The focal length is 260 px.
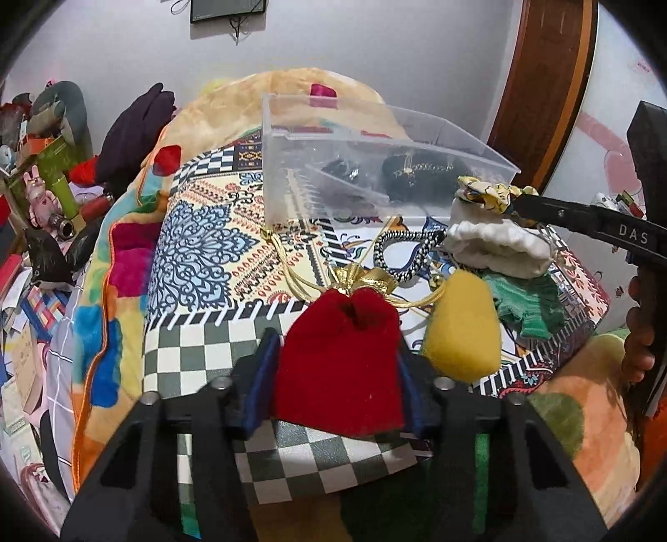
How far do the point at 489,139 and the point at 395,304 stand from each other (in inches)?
96.83

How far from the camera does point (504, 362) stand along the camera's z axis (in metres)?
0.137

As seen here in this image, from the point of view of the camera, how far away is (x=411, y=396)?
7.5 centimetres

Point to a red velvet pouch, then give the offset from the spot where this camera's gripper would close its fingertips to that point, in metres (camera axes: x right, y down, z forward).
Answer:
(340, 359), offset (0.003, 0.006, -0.019)

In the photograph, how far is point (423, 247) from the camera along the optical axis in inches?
7.86

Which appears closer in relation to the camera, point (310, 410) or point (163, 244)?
point (310, 410)

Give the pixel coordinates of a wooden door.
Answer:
[542, 84]

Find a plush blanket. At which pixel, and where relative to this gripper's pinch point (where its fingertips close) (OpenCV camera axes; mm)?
[125,234], offset (-365, -96, 205)

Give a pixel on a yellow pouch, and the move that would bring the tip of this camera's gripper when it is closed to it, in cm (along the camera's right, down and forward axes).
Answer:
(463, 325), offset (6.5, -0.6, -1.5)

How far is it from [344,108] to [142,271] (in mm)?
384

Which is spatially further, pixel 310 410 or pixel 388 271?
pixel 388 271

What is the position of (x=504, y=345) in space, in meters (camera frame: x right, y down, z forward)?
(0.121, 0.054, 0.147)

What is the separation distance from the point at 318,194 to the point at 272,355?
126 millimetres

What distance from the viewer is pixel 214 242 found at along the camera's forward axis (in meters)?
0.177

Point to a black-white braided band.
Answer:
[400,254]

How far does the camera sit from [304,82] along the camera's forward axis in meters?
0.606

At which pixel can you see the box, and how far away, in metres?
(292, 138), 0.143 metres

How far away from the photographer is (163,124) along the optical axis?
549 millimetres

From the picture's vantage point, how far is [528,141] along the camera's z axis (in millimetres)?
1378

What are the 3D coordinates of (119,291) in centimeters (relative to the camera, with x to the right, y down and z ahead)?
(-33.5, 3.4, 29.5)

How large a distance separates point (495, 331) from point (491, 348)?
1.2 cm

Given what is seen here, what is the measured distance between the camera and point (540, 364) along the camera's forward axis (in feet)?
0.434

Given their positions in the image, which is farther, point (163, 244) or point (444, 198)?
point (444, 198)
